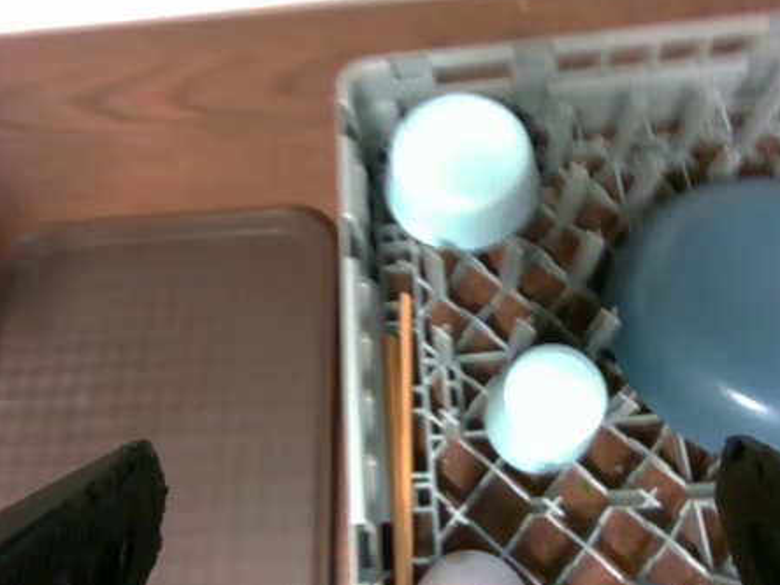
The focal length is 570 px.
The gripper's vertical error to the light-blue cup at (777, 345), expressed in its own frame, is 3.9 inches down.
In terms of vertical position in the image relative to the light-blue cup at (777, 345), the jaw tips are further down.
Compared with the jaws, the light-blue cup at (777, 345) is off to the right.
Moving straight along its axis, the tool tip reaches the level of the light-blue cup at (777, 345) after 8.2 inches.
